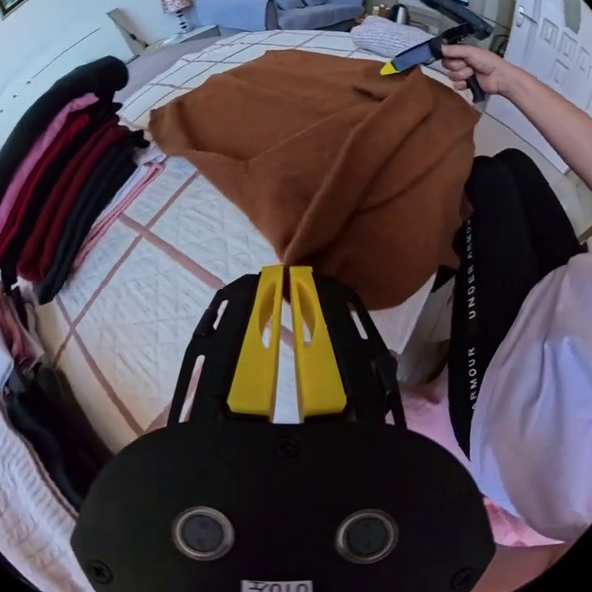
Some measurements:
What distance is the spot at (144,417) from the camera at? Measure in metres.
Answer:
0.196 metres
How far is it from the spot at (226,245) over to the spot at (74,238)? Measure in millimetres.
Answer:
251 millimetres
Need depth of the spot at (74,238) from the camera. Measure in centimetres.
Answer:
23.1 centimetres
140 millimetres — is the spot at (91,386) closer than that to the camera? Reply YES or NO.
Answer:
NO
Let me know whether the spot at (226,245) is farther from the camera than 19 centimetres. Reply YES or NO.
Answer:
YES
